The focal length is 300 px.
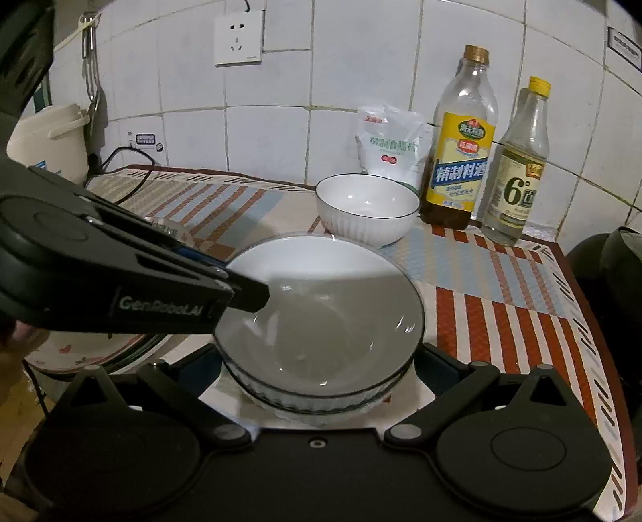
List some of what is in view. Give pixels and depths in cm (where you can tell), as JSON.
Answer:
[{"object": "cable", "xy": [153, 162]}, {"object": "salt bag", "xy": [391, 149], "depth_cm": 38.5}, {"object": "carrot-print plate", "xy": [80, 353], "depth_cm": 17.3}, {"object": "white cooker", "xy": [48, 141]}, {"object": "smaller white bowl", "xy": [367, 209]}]

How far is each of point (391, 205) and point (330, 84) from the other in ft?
0.70

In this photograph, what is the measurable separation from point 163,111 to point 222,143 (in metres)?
0.16

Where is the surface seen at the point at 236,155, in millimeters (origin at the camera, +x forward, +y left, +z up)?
(484, 140, 216)

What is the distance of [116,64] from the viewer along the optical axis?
1.338 feet

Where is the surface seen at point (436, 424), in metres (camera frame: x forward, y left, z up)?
(0.057, -0.027, -0.033)

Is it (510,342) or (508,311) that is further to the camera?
(508,311)

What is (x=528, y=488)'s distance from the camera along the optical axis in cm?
3.2

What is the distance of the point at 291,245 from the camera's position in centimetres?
17.7

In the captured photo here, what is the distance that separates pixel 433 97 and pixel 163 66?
1.579 feet

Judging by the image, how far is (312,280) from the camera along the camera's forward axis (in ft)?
0.59

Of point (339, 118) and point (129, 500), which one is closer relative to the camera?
point (129, 500)

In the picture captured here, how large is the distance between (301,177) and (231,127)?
0.15 m

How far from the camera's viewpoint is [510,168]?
31.7 cm

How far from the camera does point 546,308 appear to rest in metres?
0.26

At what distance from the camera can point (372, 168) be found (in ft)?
1.30

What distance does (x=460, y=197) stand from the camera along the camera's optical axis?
1.183 ft

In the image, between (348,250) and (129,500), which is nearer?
(129,500)
